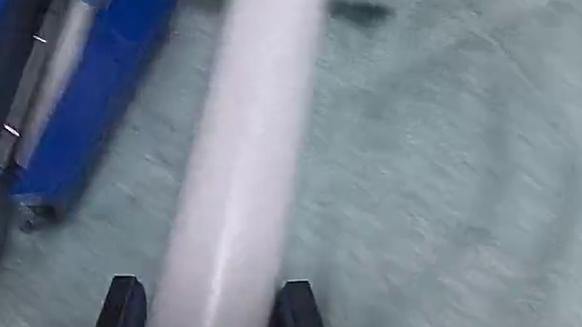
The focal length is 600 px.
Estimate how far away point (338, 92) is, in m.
0.164
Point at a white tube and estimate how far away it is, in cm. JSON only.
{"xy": [217, 287], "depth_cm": 11.1}
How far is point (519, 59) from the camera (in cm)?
15.7
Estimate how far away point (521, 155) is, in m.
0.141
